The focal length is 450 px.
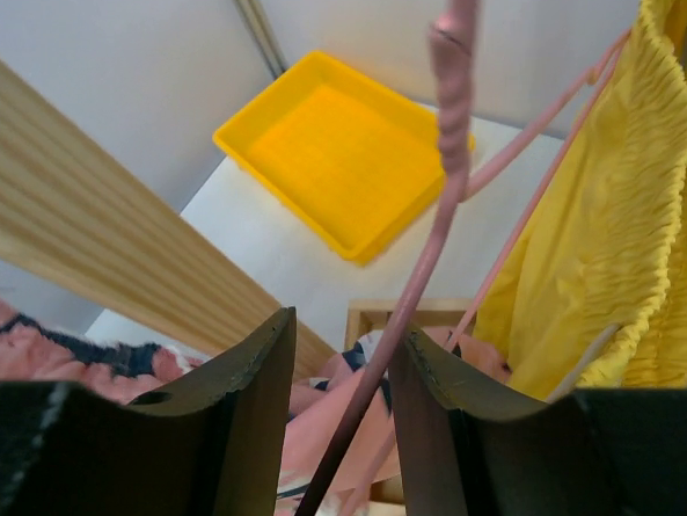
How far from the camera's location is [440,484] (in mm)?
81

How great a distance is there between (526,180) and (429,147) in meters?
0.163

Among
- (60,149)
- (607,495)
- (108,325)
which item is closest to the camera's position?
(607,495)

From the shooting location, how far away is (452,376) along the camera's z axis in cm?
9.1

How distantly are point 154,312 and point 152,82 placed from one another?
0.670 meters

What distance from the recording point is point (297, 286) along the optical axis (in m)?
0.650

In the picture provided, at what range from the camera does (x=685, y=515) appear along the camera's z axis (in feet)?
0.094

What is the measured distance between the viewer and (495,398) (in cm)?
7.8

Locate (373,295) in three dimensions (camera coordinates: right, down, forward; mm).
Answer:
(39, 54, 613)

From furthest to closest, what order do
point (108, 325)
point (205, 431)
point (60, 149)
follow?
point (108, 325) → point (60, 149) → point (205, 431)

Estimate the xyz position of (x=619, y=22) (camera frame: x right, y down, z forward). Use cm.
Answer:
(29.7, -25.4, 48.2)

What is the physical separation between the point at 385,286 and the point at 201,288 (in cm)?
43.4

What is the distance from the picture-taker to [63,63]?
0.603 metres

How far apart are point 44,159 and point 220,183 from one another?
69.4 centimetres

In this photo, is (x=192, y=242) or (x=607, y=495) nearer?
(x=607, y=495)

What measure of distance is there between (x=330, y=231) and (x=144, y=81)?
38.5cm

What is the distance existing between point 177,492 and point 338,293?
572 mm

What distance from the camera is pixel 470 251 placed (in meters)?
0.609

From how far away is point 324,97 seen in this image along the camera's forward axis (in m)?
0.841

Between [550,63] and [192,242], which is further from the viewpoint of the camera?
[550,63]

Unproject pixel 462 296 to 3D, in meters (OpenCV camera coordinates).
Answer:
(0.153, 0.052, 0.579)

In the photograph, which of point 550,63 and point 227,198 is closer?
point 550,63

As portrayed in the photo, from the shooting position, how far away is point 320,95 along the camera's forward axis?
0.843m
